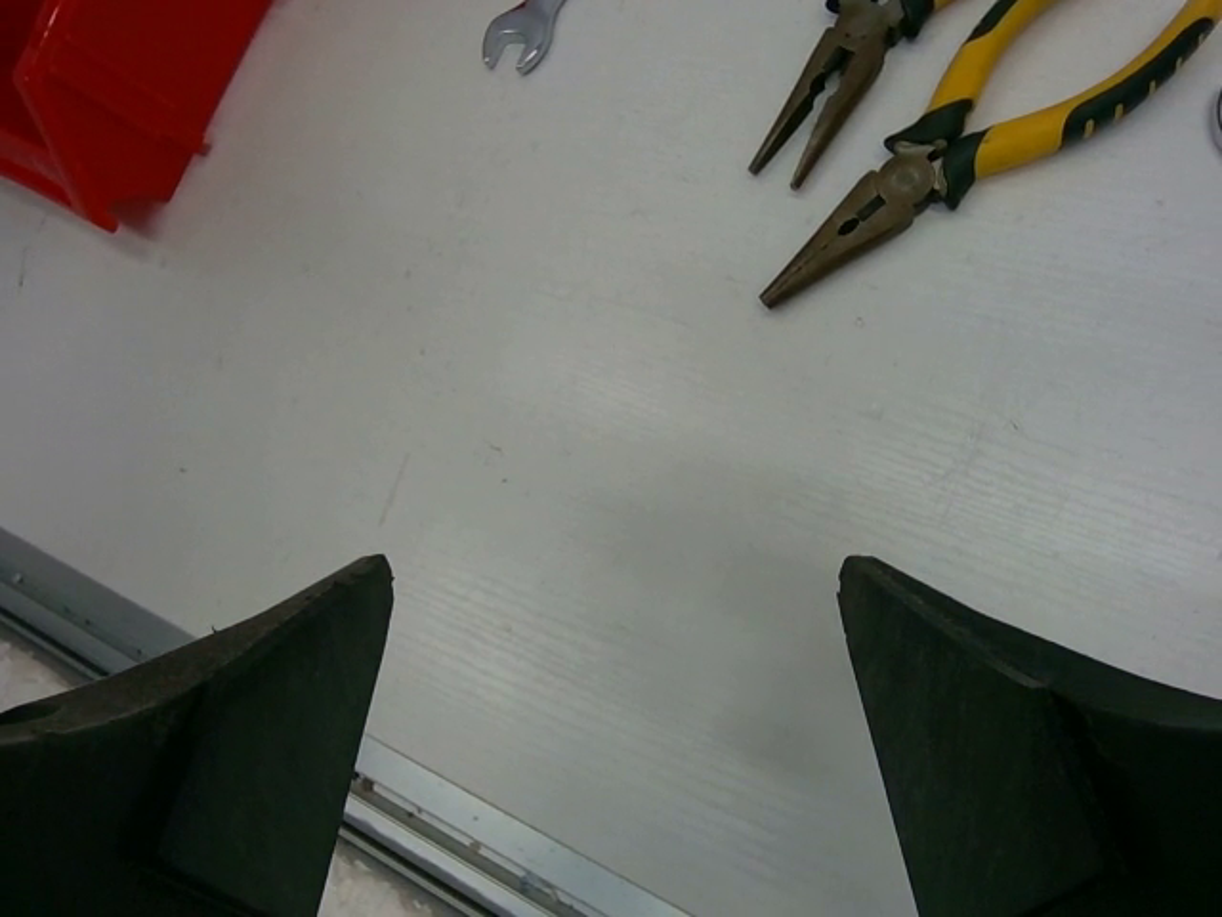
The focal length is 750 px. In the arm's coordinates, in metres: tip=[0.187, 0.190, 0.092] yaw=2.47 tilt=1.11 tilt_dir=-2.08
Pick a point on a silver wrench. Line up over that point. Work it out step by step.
Silver wrench: pixel (527, 27)
Spot straight below the gripper: (717, 608)
Gap right in the picture: about -0.067 m
Gap up in the picture: about 0.242 m
Picture right, in the arm's axes = (cos(yaw), sin(yaw)) = (cos(2.47), sin(2.47)) = (-0.783, 0.622)
Picture up, in the arm's axes = (-sin(yaw), cos(yaw)) = (-0.622, -0.783)
Move = gap right * picture right + gap up * picture up = -0.067 * (-0.783, 0.622) + 0.242 * (-0.622, -0.783) = (-0.098, -0.231) m
New position = tip + move = (0.187, 0.190) + (-0.098, -0.231) = (0.089, -0.041) m
Length of the move = sqrt((-0.098)^2 + (-0.231)^2) = 0.251 m
Lined up before the move (within 0.02 m)? 0.251 >= 0.02, so no
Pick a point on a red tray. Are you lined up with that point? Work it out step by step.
Red tray: pixel (111, 85)
Spot straight below the gripper: (717, 608)
Gap right in the picture: about -0.234 m
Gap up in the picture: about 0.219 m
Picture right, in the arm's axes = (cos(yaw), sin(yaw)) = (cos(2.47), sin(2.47)) = (-0.783, 0.622)
Picture up, in the arm's axes = (-sin(yaw), cos(yaw)) = (-0.622, -0.783)
Move = gap right * picture right + gap up * picture up = -0.234 * (-0.783, 0.622) + 0.219 * (-0.622, -0.783) = (0.047, -0.317) m
New position = tip + move = (0.187, 0.190) + (0.047, -0.317) = (0.234, -0.127) m
Length of the move = sqrt(0.047^2 + (-0.317)^2) = 0.320 m
Lined up (within 0.02 m)? 0.320 >= 0.02, so no
